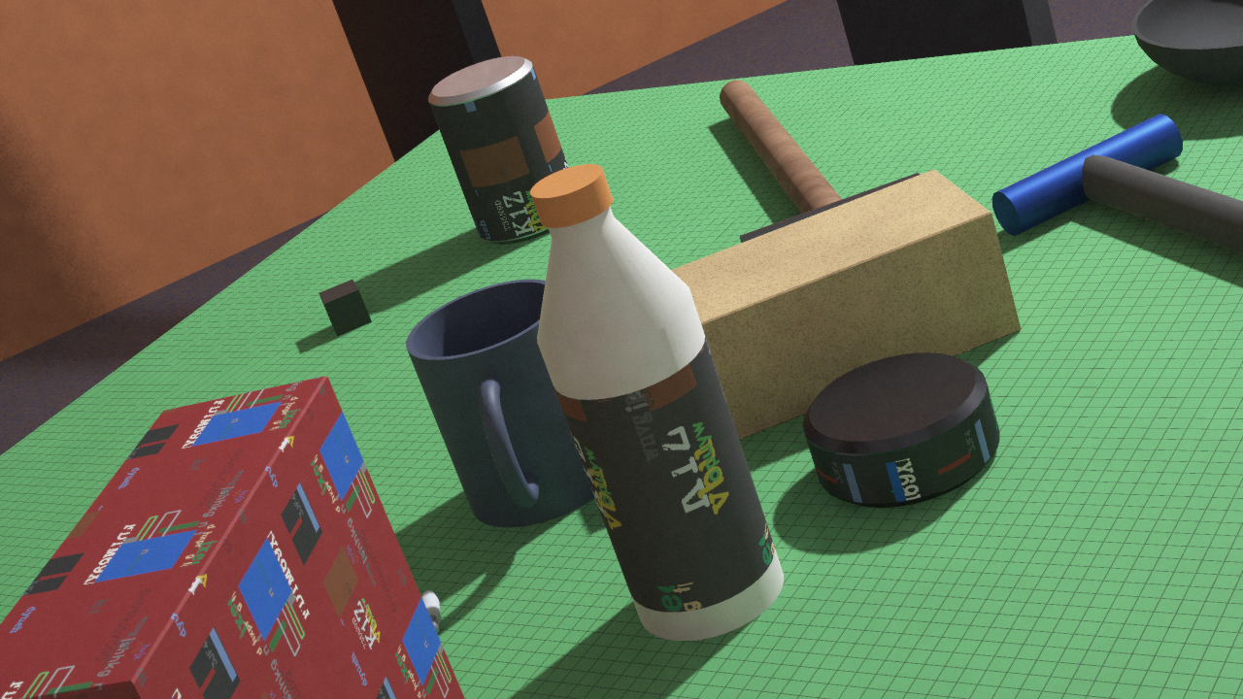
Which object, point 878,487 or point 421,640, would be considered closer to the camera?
point 421,640

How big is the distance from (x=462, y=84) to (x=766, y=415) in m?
0.426

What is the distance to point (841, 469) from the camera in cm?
84.2

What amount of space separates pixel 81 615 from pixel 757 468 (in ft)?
1.412

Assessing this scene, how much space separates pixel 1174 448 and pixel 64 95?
3.227 meters

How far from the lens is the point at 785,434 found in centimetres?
93.4

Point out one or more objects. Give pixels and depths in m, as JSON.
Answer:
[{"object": "mug", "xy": [499, 405], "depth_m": 0.879}]

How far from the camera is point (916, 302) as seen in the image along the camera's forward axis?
935 millimetres

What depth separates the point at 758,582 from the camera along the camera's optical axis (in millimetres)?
797

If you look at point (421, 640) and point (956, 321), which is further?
point (956, 321)

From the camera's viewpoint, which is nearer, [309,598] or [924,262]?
[309,598]

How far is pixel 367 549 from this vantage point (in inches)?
25.52

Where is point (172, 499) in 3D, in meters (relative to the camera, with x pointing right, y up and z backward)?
(-0.140, -0.047, -0.594)

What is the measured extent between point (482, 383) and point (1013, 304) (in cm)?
26.9

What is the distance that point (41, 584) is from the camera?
568mm

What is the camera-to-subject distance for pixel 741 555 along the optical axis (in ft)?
2.586

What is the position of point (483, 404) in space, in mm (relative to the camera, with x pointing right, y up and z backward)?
(-64, -25, -877)

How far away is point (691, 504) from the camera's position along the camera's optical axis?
0.771 metres
